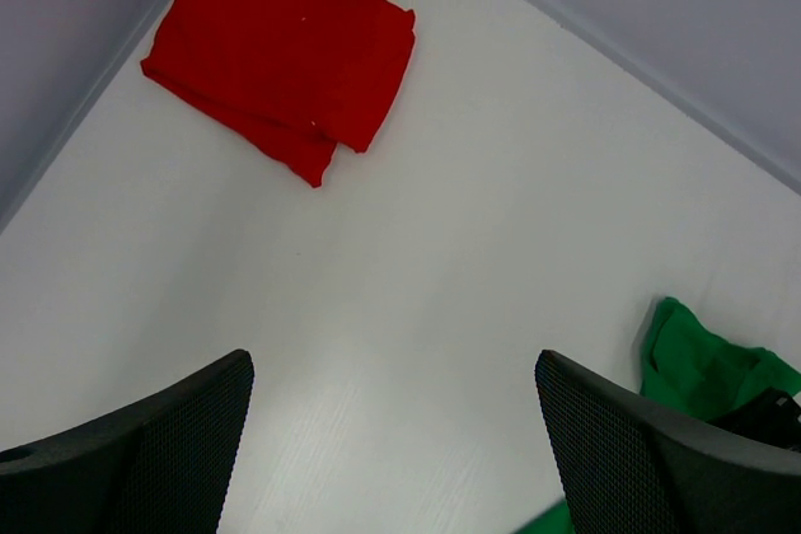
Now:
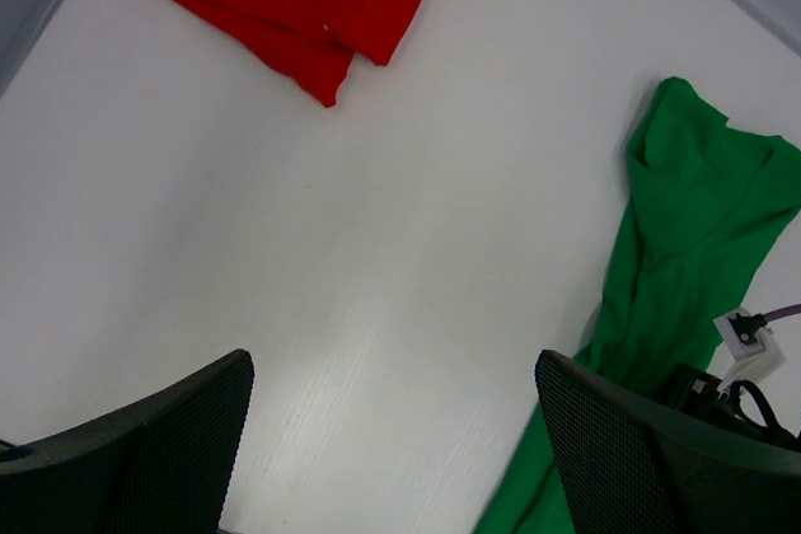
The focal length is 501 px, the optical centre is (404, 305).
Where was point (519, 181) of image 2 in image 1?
[481, 247]
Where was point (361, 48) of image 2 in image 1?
[343, 139]
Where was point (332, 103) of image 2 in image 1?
[318, 184]
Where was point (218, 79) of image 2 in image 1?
[221, 165]
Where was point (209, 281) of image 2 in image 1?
[209, 337]
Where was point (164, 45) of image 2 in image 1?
[177, 137]
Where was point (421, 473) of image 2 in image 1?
[398, 510]
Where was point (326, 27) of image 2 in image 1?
[313, 123]
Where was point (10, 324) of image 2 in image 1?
[33, 376]
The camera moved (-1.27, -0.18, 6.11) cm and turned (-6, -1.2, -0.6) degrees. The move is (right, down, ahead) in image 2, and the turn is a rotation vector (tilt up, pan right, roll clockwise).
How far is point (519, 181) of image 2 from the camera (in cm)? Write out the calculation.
In image 1: (481, 247)
Lens distortion: small
Without the rotation = (481, 247) rotated by (6, 1.2, 0.6) degrees = (494, 194)
Parallax in x = 494 − 519 = -25 px
Pixels from centre = 494 − 404 = 90 px
Depth = (focal length × move right − pixels from centre × move ahead) / parallax = (501 × (-1.27) − 90 × 6.11) / (-25) = (-636.27 − 549.9) / (-25) = -1186.17 / (-25) = 47.4 cm
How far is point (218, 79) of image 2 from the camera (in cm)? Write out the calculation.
In image 1: (221, 165)
Lens distortion: small
Without the rotation = (221, 165) rotated by (6, 1.2, 0.6) degrees = (228, 106)
Parallax in y = 106 − 79 = 27 px
Pixels from centre = 106 − 305 = -199 px
Depth = (focal length × move down − pixels from centre × move ahead) / parallax = (501 × (-0.18) − (-199) × 6.11) / 27 = (-90.18 − (-1215.89)) / 27 = 1125.71 / 27 = 41.7 cm
